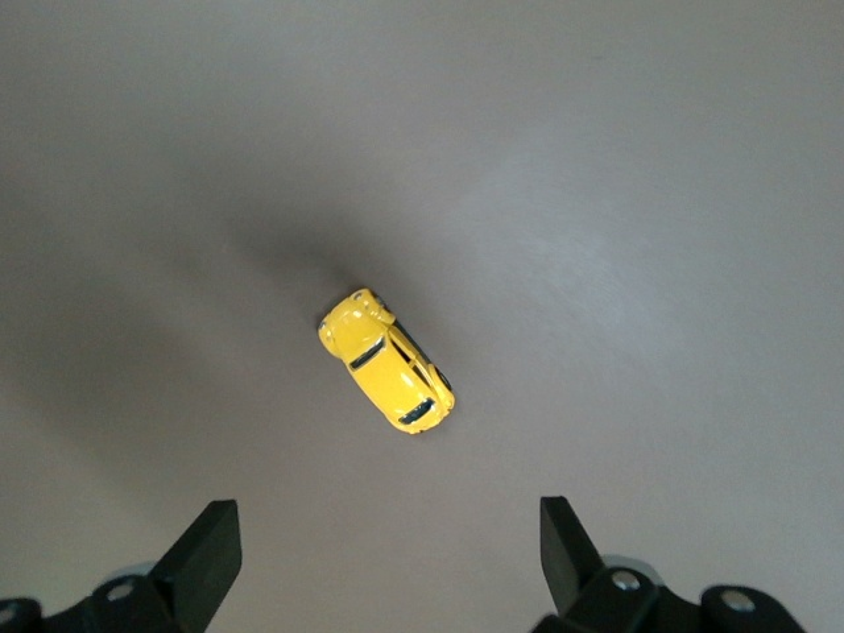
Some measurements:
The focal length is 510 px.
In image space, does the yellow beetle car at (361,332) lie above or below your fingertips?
Above.
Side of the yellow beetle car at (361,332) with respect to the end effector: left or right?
Left.
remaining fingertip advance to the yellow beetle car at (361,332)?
15.7cm.
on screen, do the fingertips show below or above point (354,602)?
Above.
